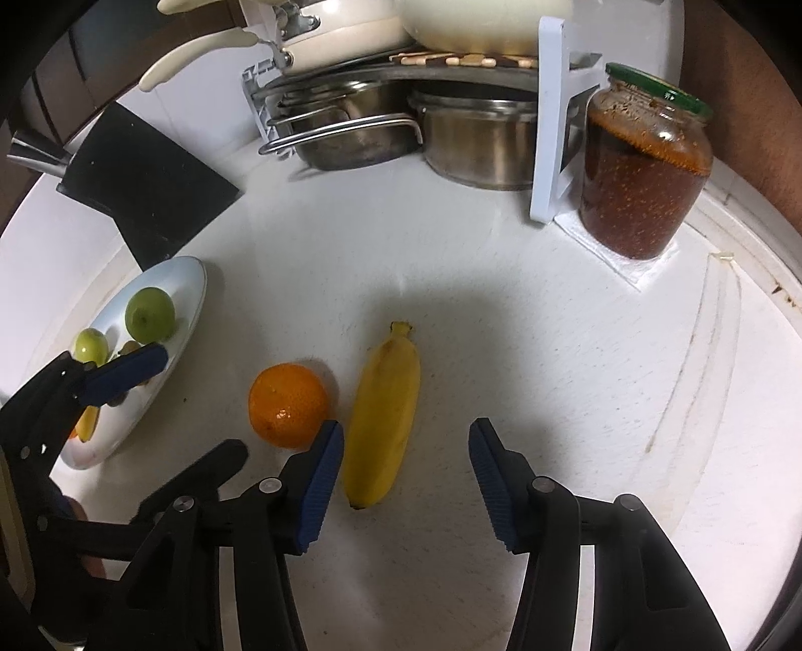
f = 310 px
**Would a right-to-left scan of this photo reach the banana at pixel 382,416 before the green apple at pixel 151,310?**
yes

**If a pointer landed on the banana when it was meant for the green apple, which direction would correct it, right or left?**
left

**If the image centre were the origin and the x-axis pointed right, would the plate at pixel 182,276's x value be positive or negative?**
negative

